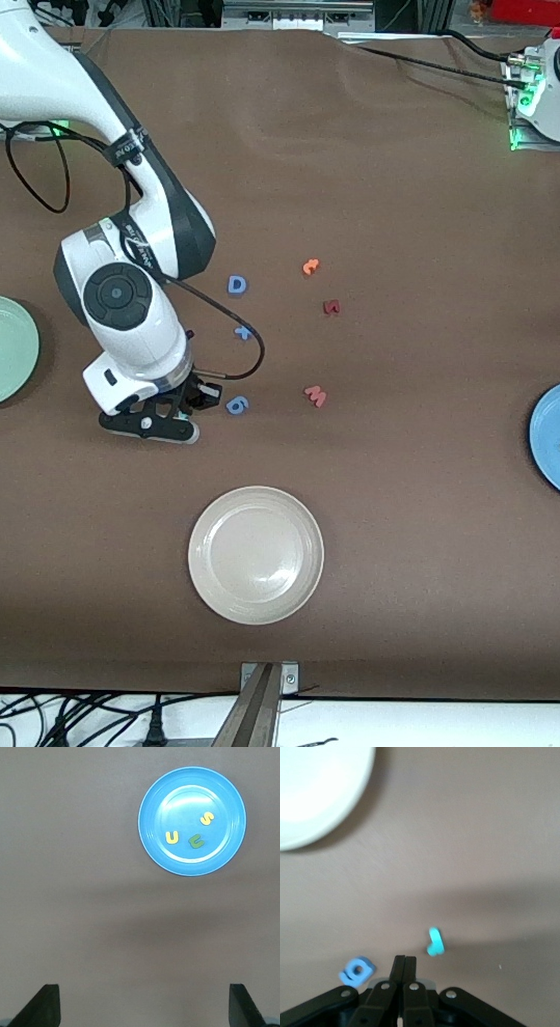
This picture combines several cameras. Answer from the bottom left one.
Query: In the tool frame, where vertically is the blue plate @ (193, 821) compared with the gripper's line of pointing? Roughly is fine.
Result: 14 centimetres up
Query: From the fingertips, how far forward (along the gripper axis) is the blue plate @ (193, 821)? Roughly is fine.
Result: 39 centimetres
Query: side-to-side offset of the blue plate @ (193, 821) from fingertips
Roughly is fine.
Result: 7 centimetres to the right
